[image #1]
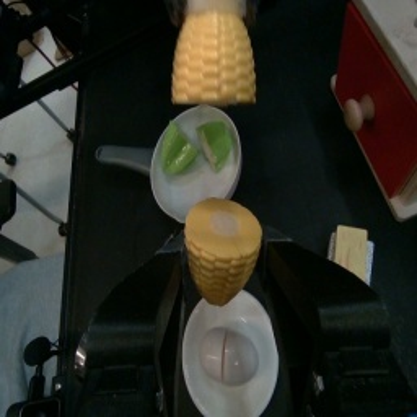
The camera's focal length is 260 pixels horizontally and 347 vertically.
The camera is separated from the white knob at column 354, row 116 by twenty-six centimetres.
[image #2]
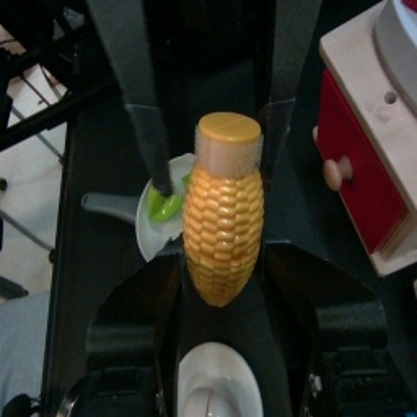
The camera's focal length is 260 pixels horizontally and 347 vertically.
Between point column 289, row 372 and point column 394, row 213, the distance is eighteen centimetres.
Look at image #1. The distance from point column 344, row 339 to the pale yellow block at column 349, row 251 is twenty-one centimetres.
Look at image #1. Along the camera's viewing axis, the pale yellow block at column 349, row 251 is twenty-five centimetres out.
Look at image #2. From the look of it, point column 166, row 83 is fifty-two centimetres from the camera.
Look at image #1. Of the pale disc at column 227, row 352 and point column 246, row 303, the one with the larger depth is point column 246, row 303.
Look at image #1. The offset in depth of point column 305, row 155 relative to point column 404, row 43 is thirteen centimetres.
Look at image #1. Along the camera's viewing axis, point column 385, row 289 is twenty-six centimetres out.
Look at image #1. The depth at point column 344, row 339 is seven centimetres.
